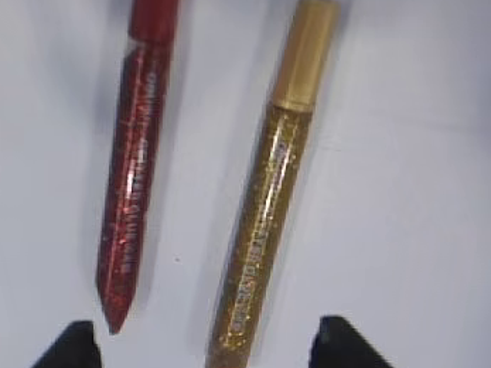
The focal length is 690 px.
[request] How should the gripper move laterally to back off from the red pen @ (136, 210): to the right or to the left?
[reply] right
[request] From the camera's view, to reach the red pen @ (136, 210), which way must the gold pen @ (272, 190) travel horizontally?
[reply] left
